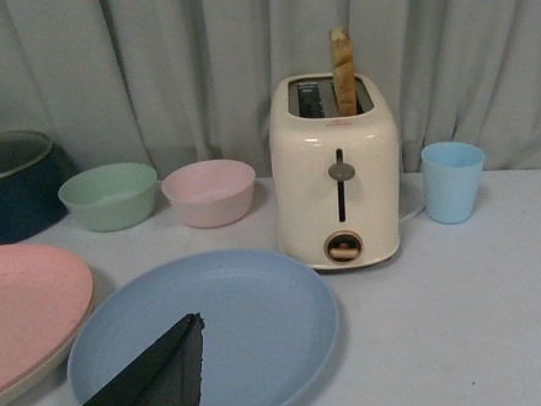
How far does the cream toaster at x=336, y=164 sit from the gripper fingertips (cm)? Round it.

36 centimeters from the fingertips.

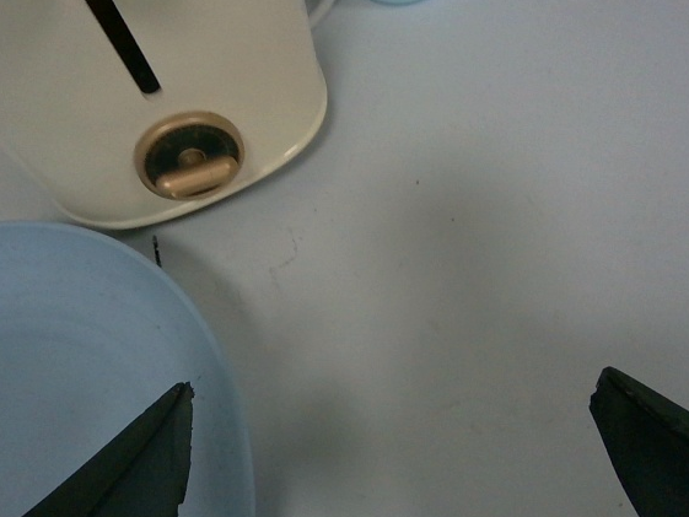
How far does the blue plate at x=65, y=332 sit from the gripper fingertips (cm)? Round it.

15 centimeters from the fingertips.

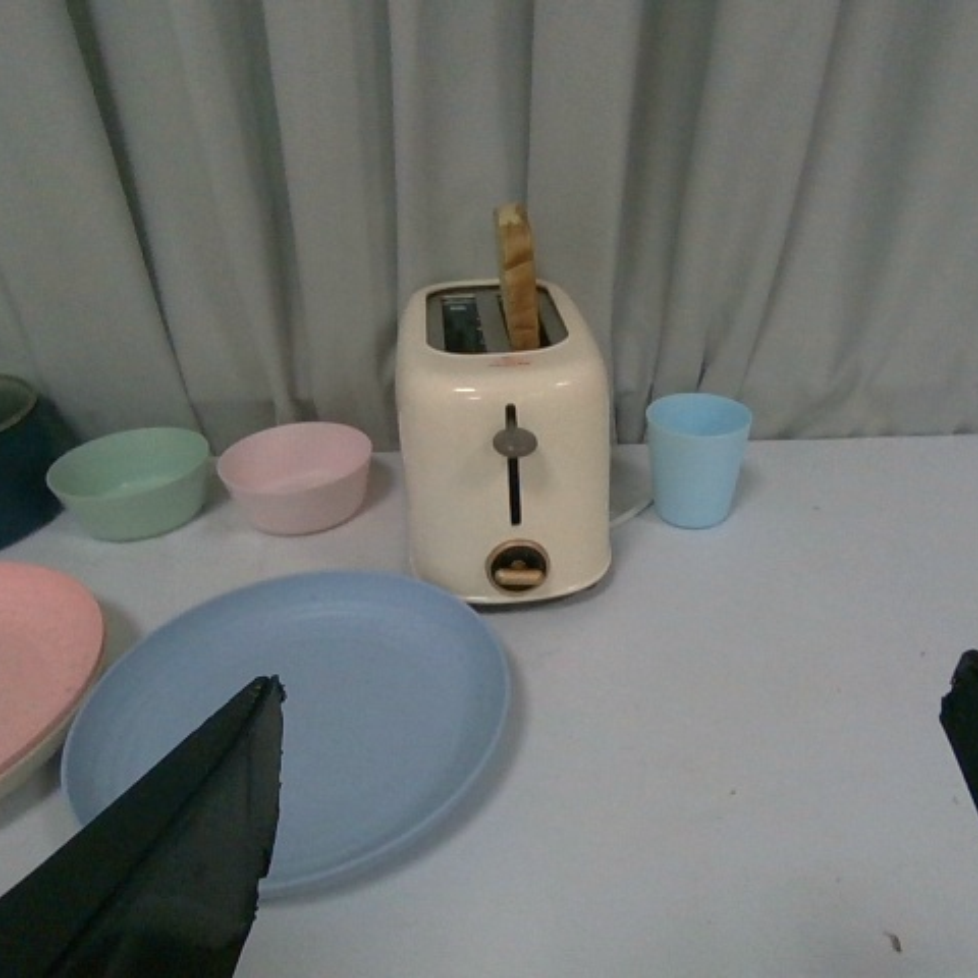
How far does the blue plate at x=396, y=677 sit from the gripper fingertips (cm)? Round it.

40 centimeters from the fingertips.

